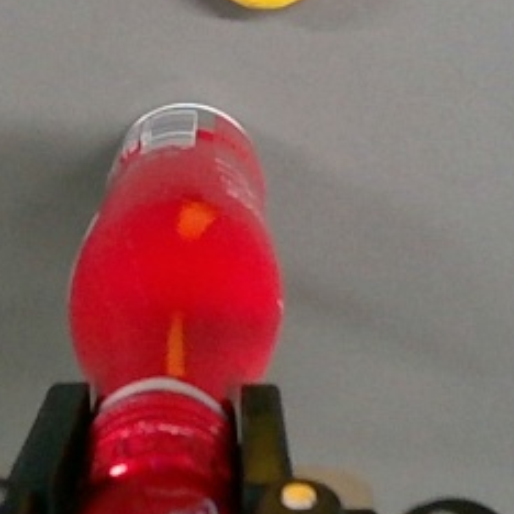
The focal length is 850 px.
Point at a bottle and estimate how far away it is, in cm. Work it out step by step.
Location: (174, 288)
Endpoints: (75, 350), (271, 350)
Span in the image = 271 - 75 = 196 px
Actual span ~ 4.0 cm
Distance from the camera = focal length * actual span / span in the image = 850 * 4.0 / 196 = 17.3 cm
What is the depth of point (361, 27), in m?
0.29
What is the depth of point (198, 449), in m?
0.13
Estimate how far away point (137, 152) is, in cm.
25.3
